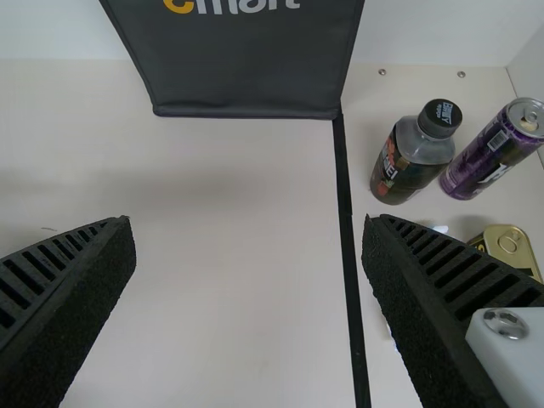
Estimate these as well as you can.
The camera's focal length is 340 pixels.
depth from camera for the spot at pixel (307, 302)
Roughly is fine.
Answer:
About 43 cm.
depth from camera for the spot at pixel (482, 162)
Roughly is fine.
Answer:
About 42 cm.
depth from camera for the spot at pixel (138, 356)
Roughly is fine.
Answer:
About 39 cm.
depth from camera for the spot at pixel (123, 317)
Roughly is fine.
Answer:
About 41 cm.
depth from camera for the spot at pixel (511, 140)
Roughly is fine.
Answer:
About 37 cm.
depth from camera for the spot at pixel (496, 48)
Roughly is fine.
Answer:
About 58 cm.
